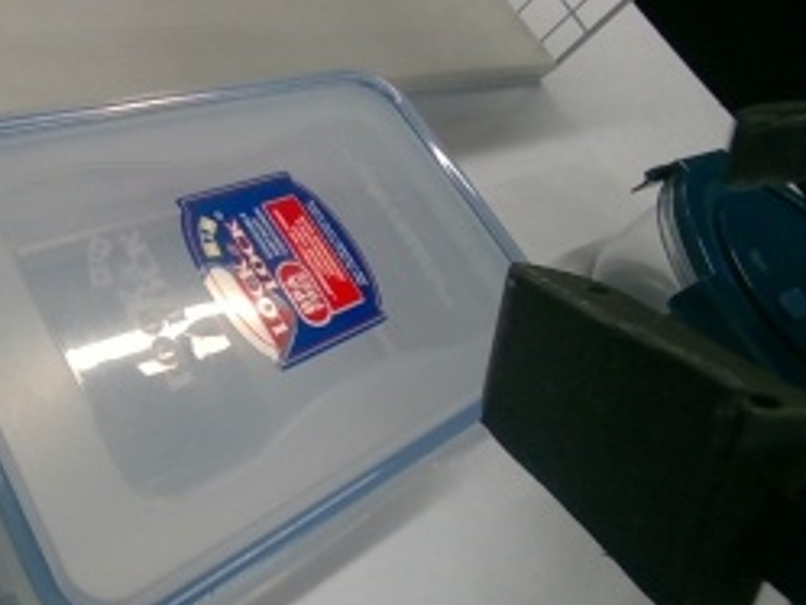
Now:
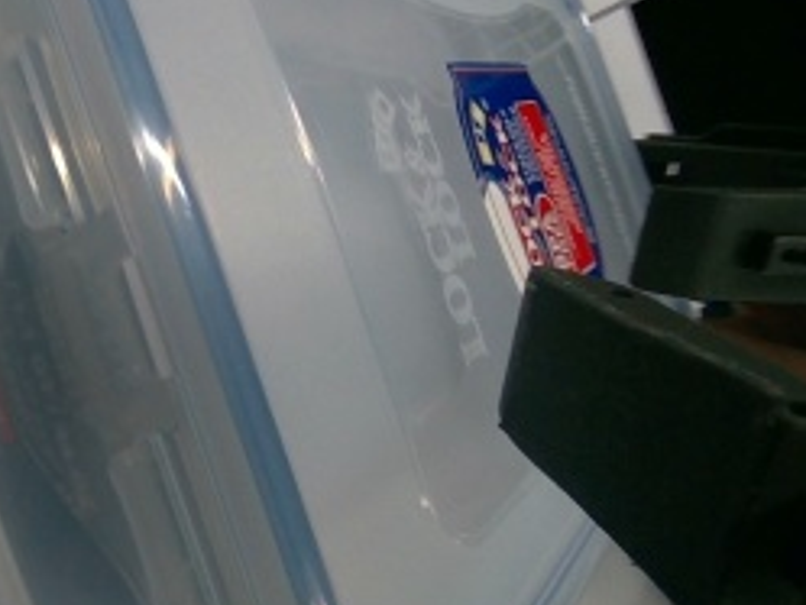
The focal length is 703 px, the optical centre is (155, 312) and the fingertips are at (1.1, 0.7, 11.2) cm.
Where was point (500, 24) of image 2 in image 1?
[263, 150]
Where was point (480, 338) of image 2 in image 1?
[190, 371]
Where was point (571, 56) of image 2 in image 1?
[373, 145]
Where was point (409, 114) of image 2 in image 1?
[127, 244]
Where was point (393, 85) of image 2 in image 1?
[113, 230]
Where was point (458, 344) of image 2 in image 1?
[167, 380]
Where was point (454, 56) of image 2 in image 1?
[189, 191]
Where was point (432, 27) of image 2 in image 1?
[167, 178]
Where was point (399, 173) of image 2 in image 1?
[111, 284]
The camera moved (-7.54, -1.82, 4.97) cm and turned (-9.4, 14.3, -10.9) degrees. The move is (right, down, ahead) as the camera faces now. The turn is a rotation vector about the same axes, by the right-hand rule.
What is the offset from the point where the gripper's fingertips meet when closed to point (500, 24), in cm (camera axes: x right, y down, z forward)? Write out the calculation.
Same point in image 1: (263, 150)
Lens distortion: small
With the camera's turn undone = (263, 150) rotated by (9.4, -14.3, 10.9) degrees = (129, 34)
Parallax in x = 129 − 500 = -371 px
Pixels from centre = 129 − 155 = -26 px
Depth = (focal length × move right − pixels from centre × move ahead) / parallax = (703 × (-7.54) − (-26) × 4.97) / (-371) = (-5300.62 − (-129.22)) / (-371) = -5171.4 / (-371) = 13.9 cm
Right of the camera = (x − centre x) × depth / focal length = (500 − 155) × 13.9 / 703 = 6.8 cm
Down from the camera = (y − centre y) × depth / focal length = (24 − 312) × 13.9 / 703 = -5.7 cm
Offset = (right, down, depth) − fingertips = (6.8, -5.7, 13.9) − (1.1, 0.7, 11.2) = (5.7, -6.4, 2.7) cm
If I closed now, would that point be between the fingertips? no
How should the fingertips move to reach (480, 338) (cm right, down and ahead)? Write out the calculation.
Same point in image 1: (190, 371)
Lens distortion: small
With the camera's turn undone = (190, 371) rotated by (9.4, -14.3, 10.9) degrees = (12, 244)
Parallax in x = 12 − 480 = -468 px
Pixels from centre = 12 − 155 = -143 px
Depth = (focal length × move right − pixels from centre × move ahead) / parallax = (703 × (-7.54) − (-143) × 4.97) / (-468) = (-5300.62 − (-710.71)) / (-468) = -4589.91 / (-468) = 9.8 cm
Right of the camera = (x − centre x) × depth / focal length = (480 − 155) × 9.8 / 703 = 4.5 cm
Down from the camera = (y − centre y) × depth / focal length = (338 − 312) × 9.8 / 703 = 0.4 cm
Offset = (right, down, depth) − fingertips = (4.5, 0.4, 9.8) − (1.1, 0.7, 11.2) = (3.4, -0.3, -1.4) cm
If I closed now, would that point be between the fingertips? maybe
